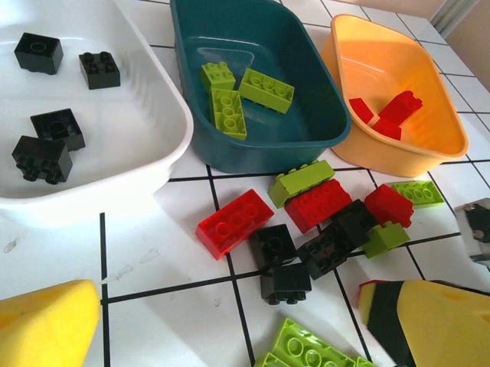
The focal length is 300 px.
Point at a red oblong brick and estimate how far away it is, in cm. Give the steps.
Location: (234, 222)
Opposite edges: (203, 245), (263, 200)
Size in the image = sqrt((263 - 203)^2 + (245 - 200)^2) = 75 px
True size ≈ 6.6 cm
Depth = focal length * true size / size in the image = 300 * 6.6 / 75 = 26.4 cm
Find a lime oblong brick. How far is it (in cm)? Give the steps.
Location: (299, 183)
Opposite edges: (270, 197), (328, 163)
Size in the image = sqrt((328 - 270)^2 + (197 - 163)^2) = 67 px
True size ≈ 7.1 cm
Depth = focal length * true size / size in the image = 300 * 7.1 / 67 = 31.8 cm
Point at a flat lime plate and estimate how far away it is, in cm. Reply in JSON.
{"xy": [418, 193], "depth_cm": 36.1}
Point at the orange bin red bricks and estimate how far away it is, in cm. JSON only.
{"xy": [402, 106], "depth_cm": 40.5}
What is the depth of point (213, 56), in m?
0.397
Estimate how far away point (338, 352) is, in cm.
23.2
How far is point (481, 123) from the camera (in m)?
0.515
